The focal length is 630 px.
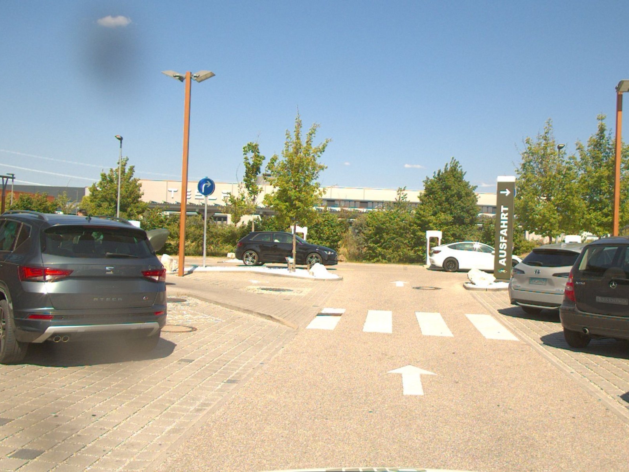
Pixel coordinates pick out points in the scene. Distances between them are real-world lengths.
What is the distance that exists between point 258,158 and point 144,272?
88.7 ft

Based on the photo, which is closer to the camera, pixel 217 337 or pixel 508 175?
pixel 217 337

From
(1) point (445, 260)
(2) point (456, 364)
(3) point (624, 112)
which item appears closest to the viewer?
(2) point (456, 364)

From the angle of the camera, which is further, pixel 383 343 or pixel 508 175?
pixel 508 175

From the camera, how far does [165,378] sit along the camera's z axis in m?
6.86

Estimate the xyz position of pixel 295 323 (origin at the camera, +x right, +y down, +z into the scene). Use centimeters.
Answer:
(-34, 148, 1121)

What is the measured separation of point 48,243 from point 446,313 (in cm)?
806

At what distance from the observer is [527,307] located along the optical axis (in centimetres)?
1288

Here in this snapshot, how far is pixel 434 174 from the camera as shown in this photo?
3816 centimetres

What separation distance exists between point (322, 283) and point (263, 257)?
750cm

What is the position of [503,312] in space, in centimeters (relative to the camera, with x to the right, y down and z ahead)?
(387, 150, 1288)

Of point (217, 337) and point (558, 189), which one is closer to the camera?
point (217, 337)

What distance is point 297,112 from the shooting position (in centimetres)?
2166

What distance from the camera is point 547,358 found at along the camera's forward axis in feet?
26.4

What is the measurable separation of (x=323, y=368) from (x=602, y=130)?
1664 cm

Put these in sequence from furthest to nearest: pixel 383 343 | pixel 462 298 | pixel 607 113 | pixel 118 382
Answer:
pixel 607 113
pixel 462 298
pixel 383 343
pixel 118 382

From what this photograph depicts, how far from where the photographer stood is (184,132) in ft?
63.1

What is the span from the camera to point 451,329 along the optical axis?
10.6 metres

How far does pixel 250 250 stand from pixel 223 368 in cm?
1857

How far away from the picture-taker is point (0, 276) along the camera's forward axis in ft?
22.1

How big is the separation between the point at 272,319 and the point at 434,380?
5.20 metres

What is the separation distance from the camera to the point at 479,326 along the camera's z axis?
11.0 metres

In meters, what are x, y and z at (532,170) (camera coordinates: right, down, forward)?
(7.17, -2.05, 20.53)
